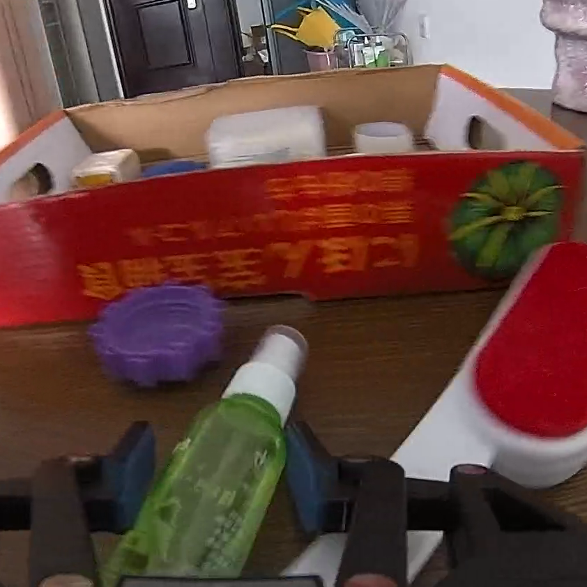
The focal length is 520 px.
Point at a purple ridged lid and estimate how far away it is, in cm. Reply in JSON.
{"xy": [159, 341], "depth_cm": 19.8}
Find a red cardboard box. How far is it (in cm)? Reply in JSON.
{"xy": [219, 256], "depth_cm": 22.5}
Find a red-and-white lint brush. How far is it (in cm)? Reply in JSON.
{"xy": [551, 347], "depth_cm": 14.7}
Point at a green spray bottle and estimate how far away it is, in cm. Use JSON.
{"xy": [231, 472], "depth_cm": 11.4}
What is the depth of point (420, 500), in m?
0.09
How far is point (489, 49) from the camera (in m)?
1.12
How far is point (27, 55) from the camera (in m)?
0.55
